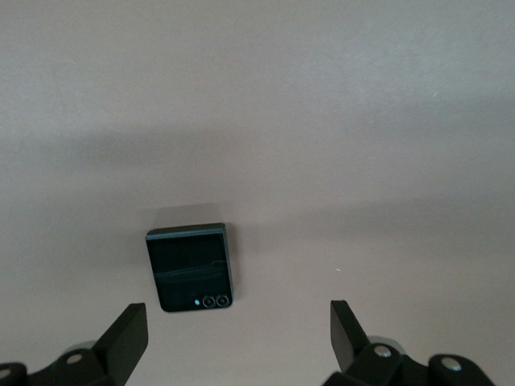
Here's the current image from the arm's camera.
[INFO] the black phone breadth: 70 mm.
